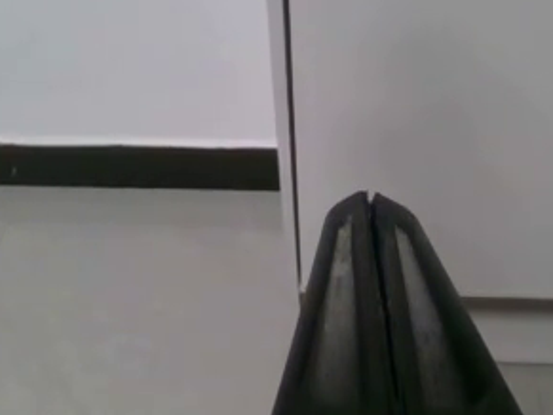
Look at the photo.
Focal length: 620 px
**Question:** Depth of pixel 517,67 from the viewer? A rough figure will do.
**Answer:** About 389 mm from the camera.

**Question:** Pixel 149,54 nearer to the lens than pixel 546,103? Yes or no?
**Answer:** no

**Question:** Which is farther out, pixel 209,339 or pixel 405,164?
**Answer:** Pixel 209,339, I'd say.

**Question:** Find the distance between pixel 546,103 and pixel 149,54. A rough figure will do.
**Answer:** About 462 mm, straight-line.

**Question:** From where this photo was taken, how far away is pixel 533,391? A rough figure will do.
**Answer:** Its depth is about 649 mm.

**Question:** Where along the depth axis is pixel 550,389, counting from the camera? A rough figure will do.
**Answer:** I'd say 651 mm.

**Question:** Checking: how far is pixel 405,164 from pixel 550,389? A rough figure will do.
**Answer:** It comes to 365 mm.

